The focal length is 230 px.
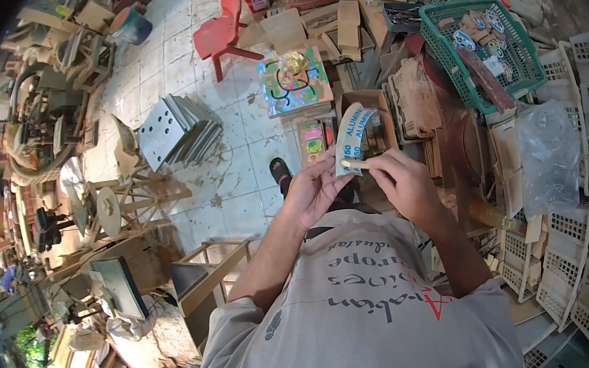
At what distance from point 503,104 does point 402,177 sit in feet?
0.837

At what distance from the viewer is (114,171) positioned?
5.055ft

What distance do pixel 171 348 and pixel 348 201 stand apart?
2.308m

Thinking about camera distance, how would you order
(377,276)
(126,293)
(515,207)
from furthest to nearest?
(126,293), (515,207), (377,276)

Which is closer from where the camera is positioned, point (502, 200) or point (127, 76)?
point (502, 200)

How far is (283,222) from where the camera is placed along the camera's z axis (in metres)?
0.342

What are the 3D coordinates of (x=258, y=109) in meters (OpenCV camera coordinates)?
(-0.229, -0.470, 1.358)

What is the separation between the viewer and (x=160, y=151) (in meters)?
1.084

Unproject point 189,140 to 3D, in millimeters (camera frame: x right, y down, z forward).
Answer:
(-612, -259, 1208)

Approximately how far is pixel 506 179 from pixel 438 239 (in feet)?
0.801

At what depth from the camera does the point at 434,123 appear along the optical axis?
28.27 inches

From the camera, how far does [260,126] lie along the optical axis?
135.5 centimetres

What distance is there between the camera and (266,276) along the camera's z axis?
13.50 inches

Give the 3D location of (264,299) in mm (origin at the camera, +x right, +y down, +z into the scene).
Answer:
(-52, 188, 335)

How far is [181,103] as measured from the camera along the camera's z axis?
1.159 metres

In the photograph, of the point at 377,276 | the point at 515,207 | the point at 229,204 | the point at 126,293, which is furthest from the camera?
the point at 229,204

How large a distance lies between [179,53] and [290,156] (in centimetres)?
129.8

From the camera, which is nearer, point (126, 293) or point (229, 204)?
point (126, 293)

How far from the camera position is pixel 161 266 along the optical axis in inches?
56.86

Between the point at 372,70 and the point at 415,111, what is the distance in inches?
21.64

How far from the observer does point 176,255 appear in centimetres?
148.3

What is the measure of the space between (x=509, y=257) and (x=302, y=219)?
711 mm
